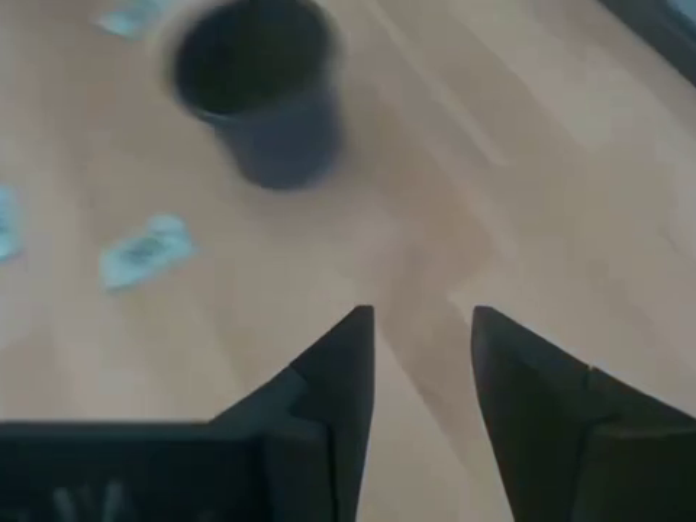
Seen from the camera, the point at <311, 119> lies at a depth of 10.9 in.
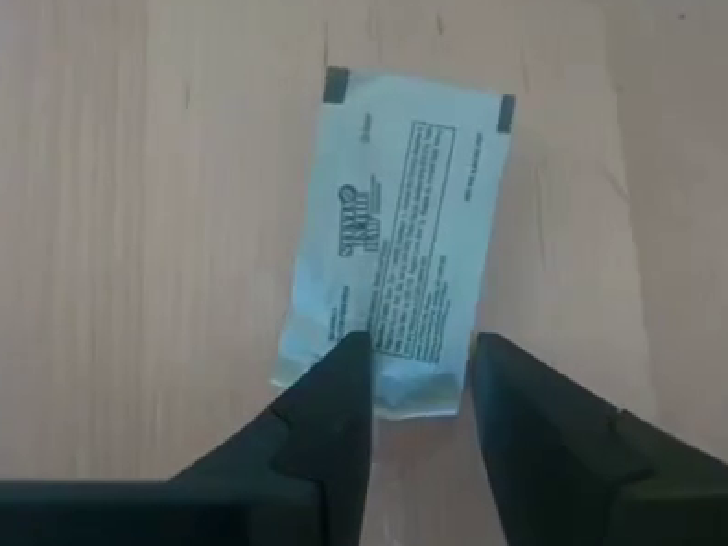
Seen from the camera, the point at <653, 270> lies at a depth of 4.3 in.
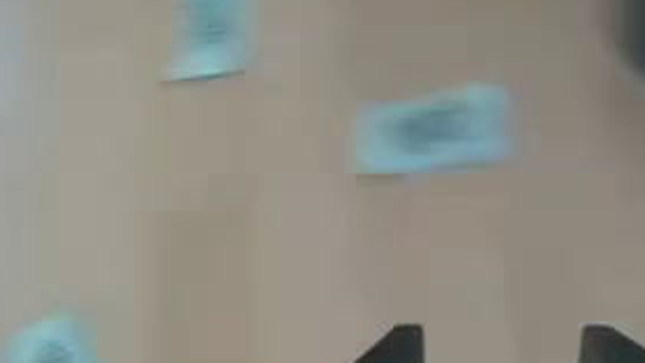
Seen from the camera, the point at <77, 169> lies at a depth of 13.8 in.
